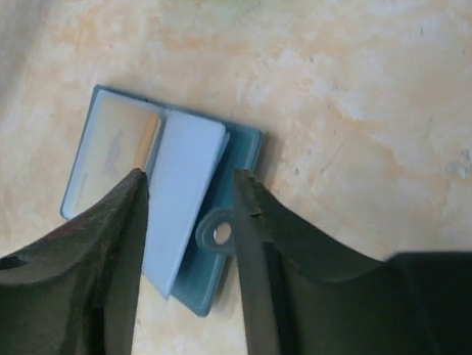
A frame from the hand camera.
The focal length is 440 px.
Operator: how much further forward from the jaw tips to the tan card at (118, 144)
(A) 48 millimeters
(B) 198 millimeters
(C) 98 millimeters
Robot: C
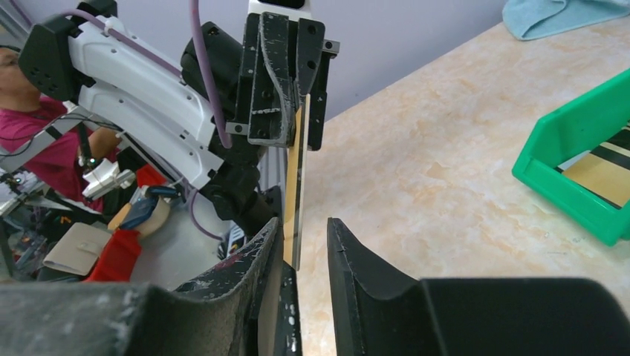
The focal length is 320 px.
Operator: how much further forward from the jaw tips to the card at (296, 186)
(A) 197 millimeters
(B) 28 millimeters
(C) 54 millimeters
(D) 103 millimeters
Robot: B
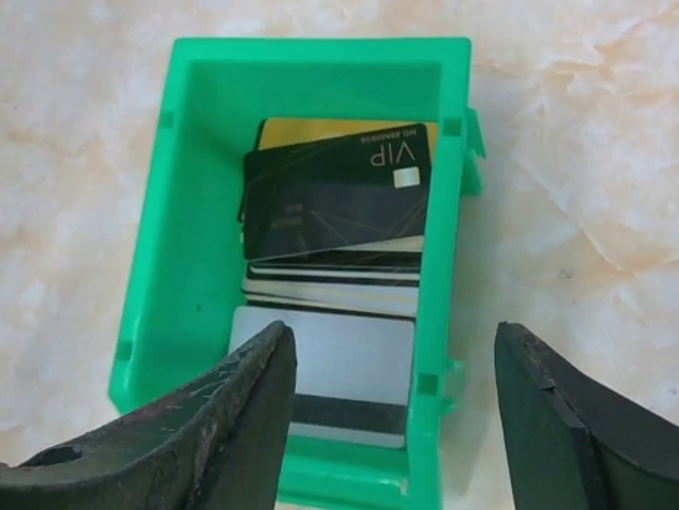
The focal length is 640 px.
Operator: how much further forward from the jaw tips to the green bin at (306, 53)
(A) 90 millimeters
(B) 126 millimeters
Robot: B
